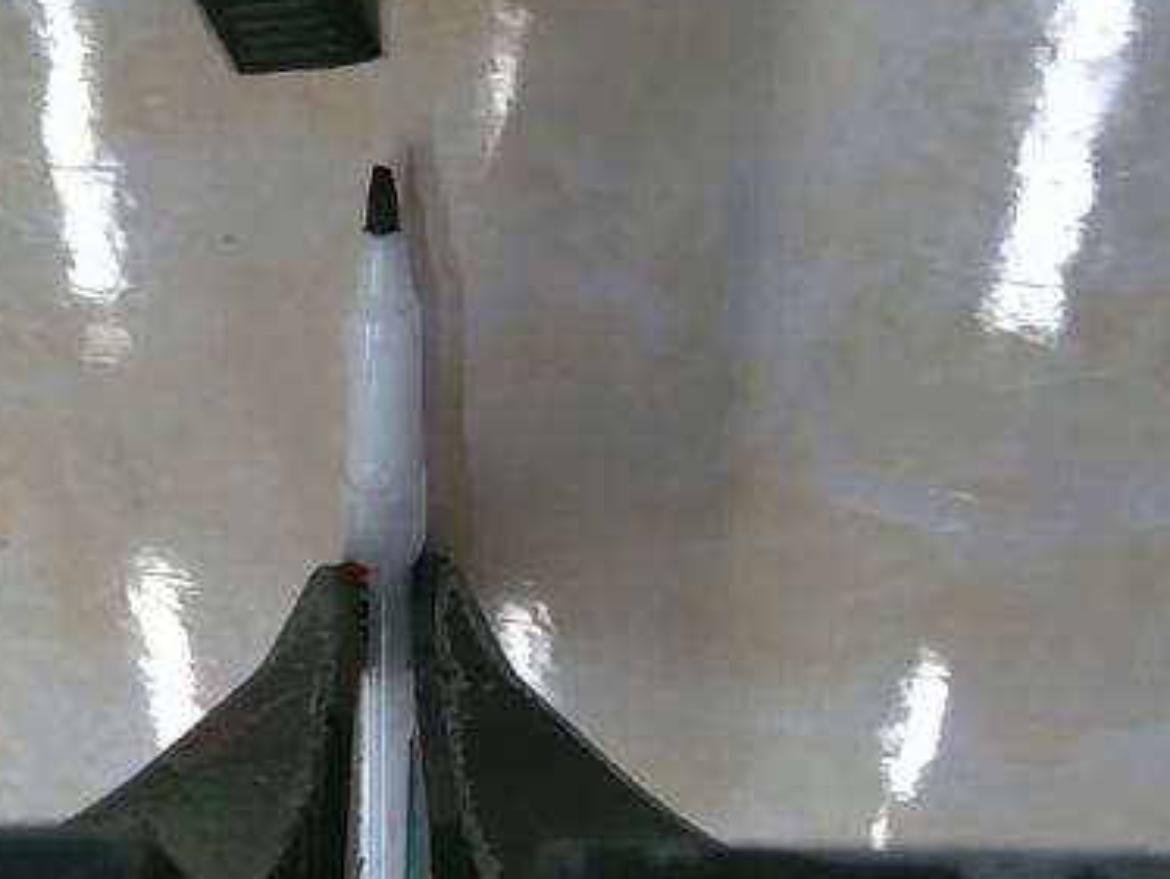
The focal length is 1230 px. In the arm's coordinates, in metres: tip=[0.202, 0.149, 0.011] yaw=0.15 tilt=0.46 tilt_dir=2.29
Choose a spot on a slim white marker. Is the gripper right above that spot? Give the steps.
Slim white marker: pixel (383, 330)
Where the gripper would land: (405, 570)
Error right in the picture ≈ -0.001 m
Error up in the picture ≈ 0.035 m
Picture right, in the arm's axes = (cos(yaw), sin(yaw)) = (cos(0.15), sin(0.15)) = (0.989, 0.149)
Picture up, in the arm's axes = (-sin(yaw), cos(yaw)) = (-0.149, 0.989)
Move = error right · picture right + error up · picture up = -0.001 · (0.989, 0.149) + 0.035 · (-0.149, 0.989) = (-0.006, 0.034) m
Target = tip + move = (0.202, 0.149) + (-0.006, 0.034) = (0.196, 0.183) m
Length of the move = √((-0.006)² + 0.034²) = 0.035 m
Lined up (within 0.02 m)? 0.035 ≥ 0.02, so no
